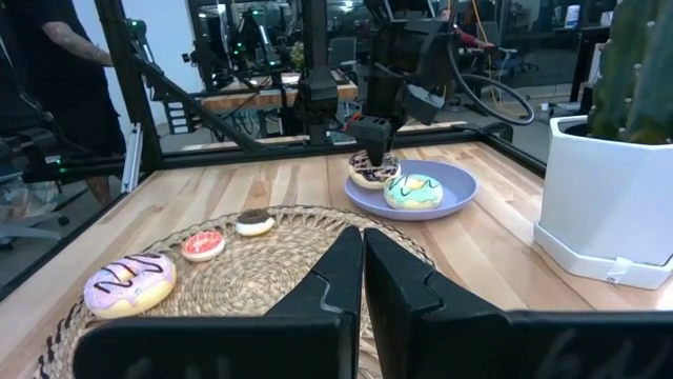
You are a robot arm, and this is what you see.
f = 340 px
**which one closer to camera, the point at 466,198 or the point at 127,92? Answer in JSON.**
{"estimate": "point at 466,198"}

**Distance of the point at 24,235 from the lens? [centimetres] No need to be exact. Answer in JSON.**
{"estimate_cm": 219}

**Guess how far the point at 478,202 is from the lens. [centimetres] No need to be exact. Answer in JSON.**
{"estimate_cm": 50}

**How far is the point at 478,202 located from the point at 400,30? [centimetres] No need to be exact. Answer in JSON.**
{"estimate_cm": 26}

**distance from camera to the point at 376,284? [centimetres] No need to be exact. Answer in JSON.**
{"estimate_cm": 9}

